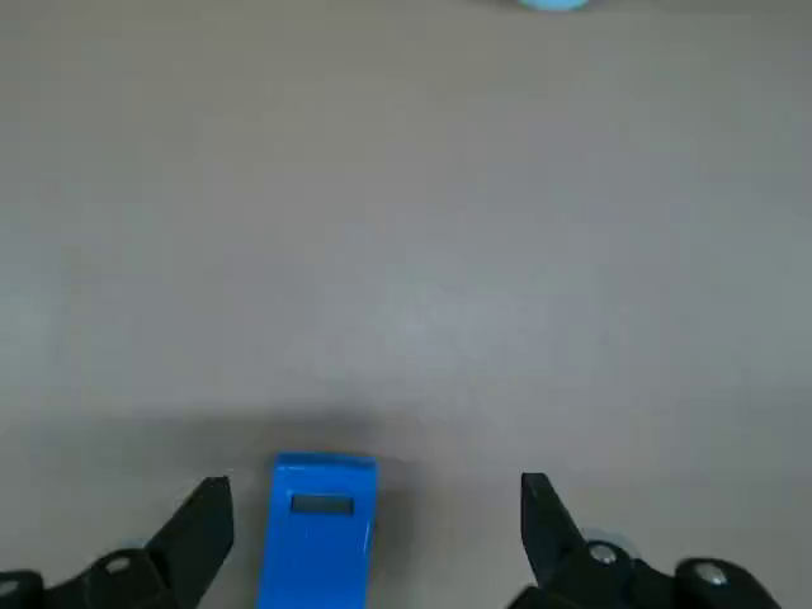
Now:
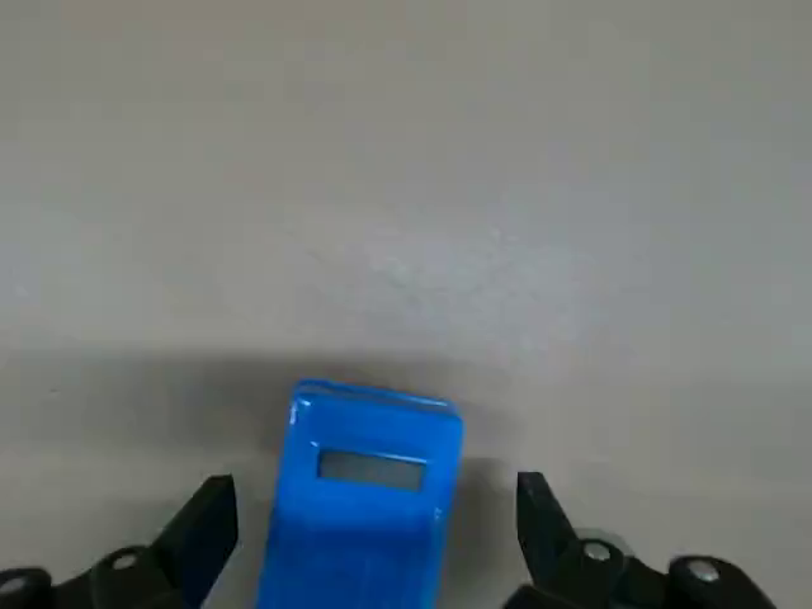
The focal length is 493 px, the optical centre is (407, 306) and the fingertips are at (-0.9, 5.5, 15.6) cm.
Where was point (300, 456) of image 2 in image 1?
[281, 500]
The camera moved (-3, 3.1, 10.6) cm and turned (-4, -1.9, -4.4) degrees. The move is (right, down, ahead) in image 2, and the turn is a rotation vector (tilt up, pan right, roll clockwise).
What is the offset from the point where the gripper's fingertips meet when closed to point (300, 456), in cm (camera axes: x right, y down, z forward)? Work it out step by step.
In image 1: (281, 500)
Lens distortion: small, but the shift is too small to rely on once the turn is undone
Depth ≈ 14.2 cm
Right of the camera = (x - centre x) * depth / focal length = (300 - 407) * 14.2 / 493 = -3.1 cm
Down from the camera = (y - centre y) * depth / focal length = (456 - 306) * 14.2 / 493 = 4.3 cm
Offset = (right, down, depth) - fingertips = (-3.1, 4.3, 14.2) - (-0.9, 5.5, 15.6) = (-2.2, -1.2, -1.4) cm
Between the fingers? maybe
